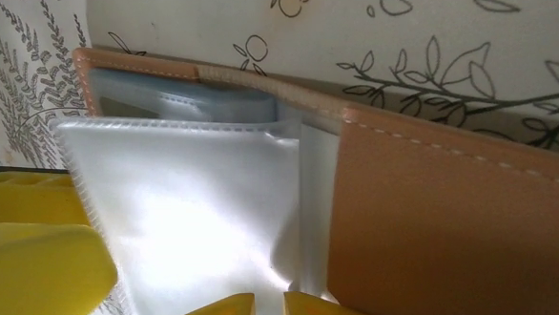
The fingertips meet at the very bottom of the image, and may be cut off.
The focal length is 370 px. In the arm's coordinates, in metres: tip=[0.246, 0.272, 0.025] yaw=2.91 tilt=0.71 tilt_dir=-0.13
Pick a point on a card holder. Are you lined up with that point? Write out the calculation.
Card holder: at (434, 227)
Going straight down, the gripper lands at: (276, 304)
Gap right in the image ≈ 0.031 m
Gap up in the image ≈ 0.039 m
Image right, in the arm's axes = (cos(yaw), sin(yaw)) = (cos(2.91), sin(2.91)) = (-0.973, 0.230)
Image up, in the arm's axes = (-sin(yaw), cos(yaw)) = (-0.230, -0.973)
Move = gap right × image right + gap up × image up = 0.031 × (-0.973, 0.230) + 0.039 × (-0.230, -0.973) = (-0.039, -0.031) m
Goal = tip + move = (0.246, 0.272) + (-0.039, -0.031) = (0.207, 0.241) m
Length of the move = √((-0.039)² + (-0.031)²) = 0.050 m
Lined up (within 0.02 m)? 0.050 ≥ 0.02, so no
